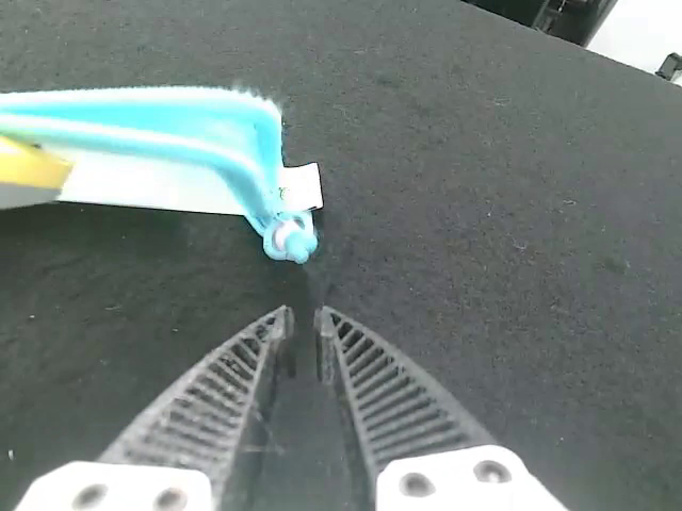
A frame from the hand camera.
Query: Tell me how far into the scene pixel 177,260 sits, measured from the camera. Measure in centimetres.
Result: 22.5
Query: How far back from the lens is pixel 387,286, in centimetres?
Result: 23.0
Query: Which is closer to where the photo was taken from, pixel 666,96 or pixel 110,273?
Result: pixel 110,273
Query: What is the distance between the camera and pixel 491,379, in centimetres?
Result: 21.1
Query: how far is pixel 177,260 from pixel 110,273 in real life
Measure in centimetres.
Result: 2.9
